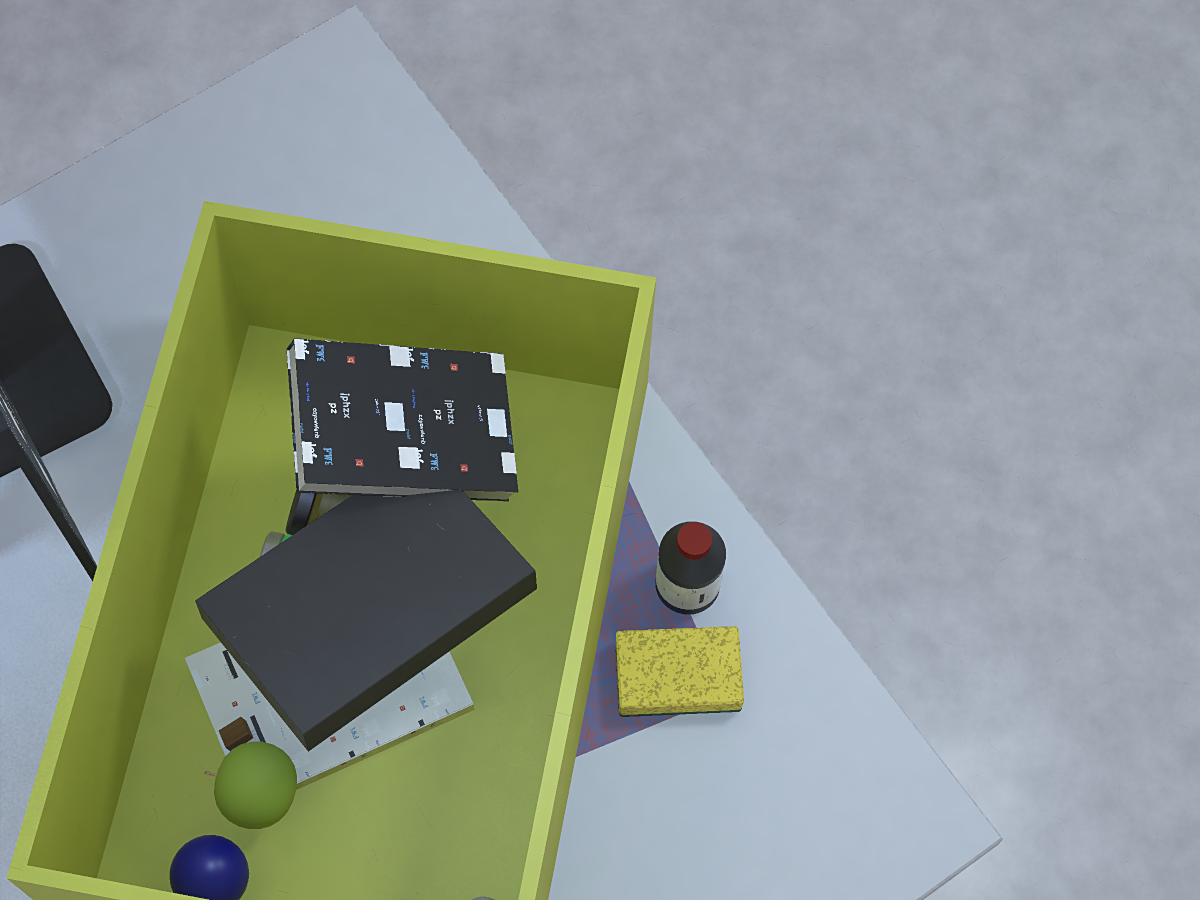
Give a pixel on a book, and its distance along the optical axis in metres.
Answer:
(399,420), 1.809 metres

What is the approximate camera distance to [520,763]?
6.199 feet

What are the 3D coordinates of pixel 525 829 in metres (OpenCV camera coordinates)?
(-0.065, 0.332, 1.867)

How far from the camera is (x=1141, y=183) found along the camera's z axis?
9.590 feet

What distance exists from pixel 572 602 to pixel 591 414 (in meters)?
0.19

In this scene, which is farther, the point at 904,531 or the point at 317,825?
the point at 904,531

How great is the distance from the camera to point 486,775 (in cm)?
188.5

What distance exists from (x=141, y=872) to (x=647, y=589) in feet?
1.68

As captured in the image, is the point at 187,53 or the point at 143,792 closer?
the point at 143,792

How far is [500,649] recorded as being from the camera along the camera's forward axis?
193.0 cm

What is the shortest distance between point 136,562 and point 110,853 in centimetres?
26.5

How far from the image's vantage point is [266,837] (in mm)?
1861

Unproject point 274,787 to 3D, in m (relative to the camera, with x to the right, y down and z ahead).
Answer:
(-0.274, 0.284, 1.791)

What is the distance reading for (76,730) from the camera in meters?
1.70

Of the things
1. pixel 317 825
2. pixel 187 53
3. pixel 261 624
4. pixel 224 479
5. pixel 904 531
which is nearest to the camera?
pixel 261 624

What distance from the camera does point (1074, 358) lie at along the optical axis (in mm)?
2820

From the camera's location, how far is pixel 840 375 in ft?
9.21

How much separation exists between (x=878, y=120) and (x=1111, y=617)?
766 millimetres

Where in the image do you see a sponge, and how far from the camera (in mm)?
[679,671], 1895 mm
